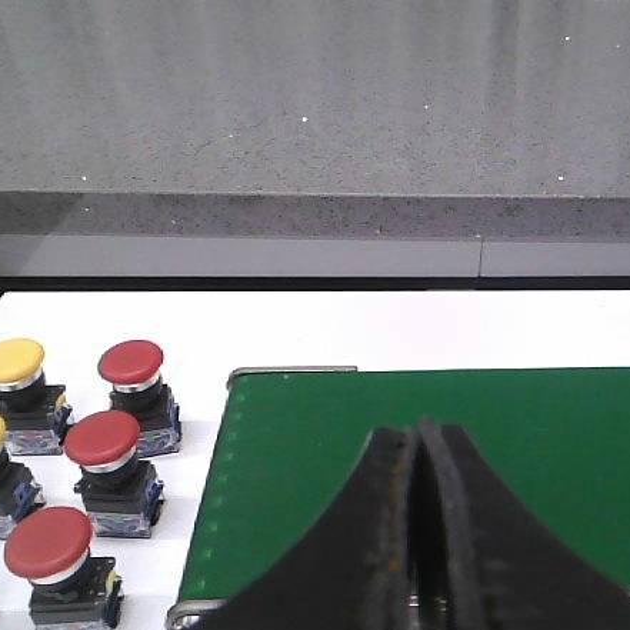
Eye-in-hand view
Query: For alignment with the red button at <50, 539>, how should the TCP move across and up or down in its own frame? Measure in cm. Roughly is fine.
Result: Left: 17 cm, down: 14 cm
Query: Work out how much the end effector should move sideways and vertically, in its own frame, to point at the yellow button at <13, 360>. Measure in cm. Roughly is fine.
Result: Left: 24 cm, down: 11 cm
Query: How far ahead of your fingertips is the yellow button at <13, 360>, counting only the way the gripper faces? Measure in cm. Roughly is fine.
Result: Approx. 30 cm
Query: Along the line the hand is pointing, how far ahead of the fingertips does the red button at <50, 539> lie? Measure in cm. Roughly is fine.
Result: Approx. 18 cm
